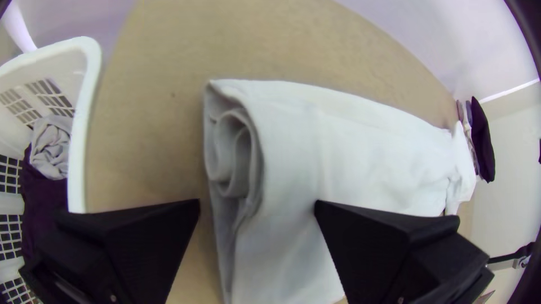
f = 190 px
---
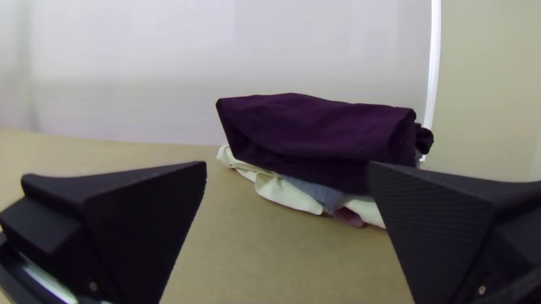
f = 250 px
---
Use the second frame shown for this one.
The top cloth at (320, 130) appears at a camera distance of 31 cm.
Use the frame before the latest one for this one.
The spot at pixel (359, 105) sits 17 cm from the camera.
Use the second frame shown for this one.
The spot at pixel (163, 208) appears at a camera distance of 8 cm.
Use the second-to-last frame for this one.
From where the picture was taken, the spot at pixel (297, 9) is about 18 cm away.
